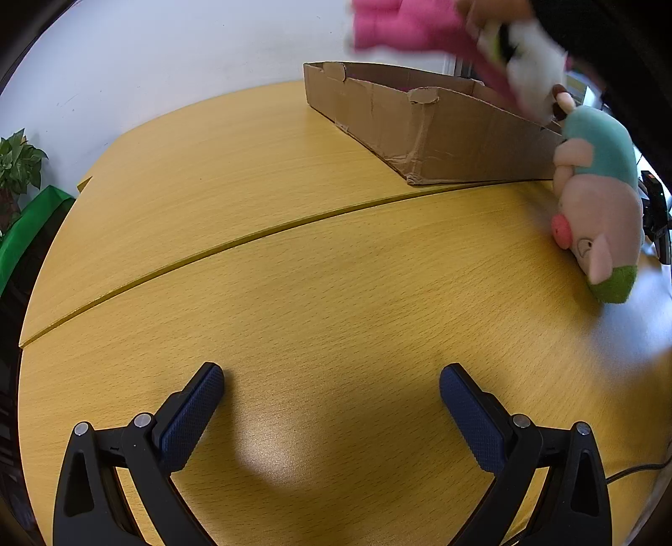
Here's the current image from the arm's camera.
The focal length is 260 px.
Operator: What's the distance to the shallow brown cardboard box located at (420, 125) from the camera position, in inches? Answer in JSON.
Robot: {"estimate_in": 6.8}
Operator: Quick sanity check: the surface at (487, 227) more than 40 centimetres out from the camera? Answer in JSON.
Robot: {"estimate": false}
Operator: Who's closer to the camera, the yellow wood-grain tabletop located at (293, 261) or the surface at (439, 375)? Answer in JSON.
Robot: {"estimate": "surface at (439, 375)"}
